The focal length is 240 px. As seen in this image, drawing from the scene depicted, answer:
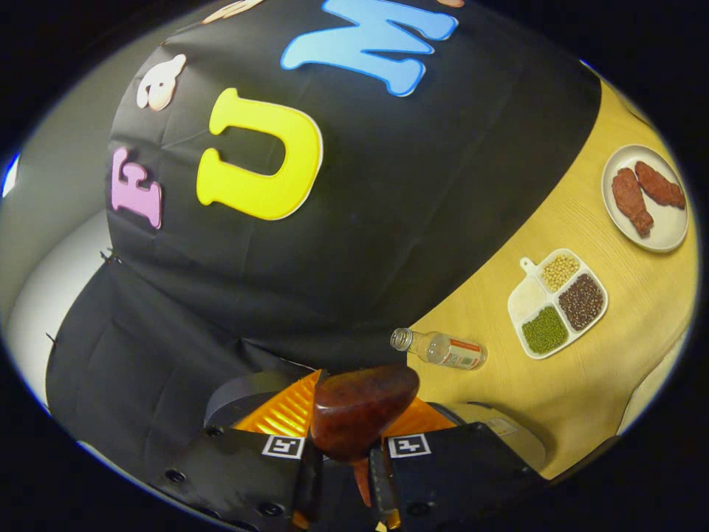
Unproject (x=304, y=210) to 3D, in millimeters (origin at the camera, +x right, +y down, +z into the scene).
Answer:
(-105, -134, 479)

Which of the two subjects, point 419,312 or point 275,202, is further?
point 419,312

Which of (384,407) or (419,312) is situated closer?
(384,407)

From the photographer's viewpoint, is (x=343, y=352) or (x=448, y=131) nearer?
(x=448, y=131)

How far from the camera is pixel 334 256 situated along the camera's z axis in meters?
0.55

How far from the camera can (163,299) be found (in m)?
0.65

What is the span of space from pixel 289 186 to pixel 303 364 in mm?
608

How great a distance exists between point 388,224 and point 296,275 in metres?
0.28

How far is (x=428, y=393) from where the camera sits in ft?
1.54

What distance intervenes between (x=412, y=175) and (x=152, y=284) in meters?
0.95

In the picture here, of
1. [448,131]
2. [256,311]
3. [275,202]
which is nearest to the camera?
[448,131]

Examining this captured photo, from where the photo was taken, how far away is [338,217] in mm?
489

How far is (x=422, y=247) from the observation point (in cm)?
51.6

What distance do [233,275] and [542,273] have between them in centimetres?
74.1

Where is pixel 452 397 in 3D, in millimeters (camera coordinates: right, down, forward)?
(212, 312, 398)

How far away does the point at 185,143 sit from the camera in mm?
384

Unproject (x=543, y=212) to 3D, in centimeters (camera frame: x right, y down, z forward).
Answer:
(40.2, -13.2, 37.1)

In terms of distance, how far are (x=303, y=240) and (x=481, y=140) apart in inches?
17.89

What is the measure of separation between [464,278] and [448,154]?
344mm

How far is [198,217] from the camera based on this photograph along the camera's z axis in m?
0.51

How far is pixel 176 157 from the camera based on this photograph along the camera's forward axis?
405 millimetres

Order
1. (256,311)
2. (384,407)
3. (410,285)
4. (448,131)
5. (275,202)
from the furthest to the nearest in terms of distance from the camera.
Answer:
(256,311)
(410,285)
(275,202)
(448,131)
(384,407)

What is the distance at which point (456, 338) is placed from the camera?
36.2 cm
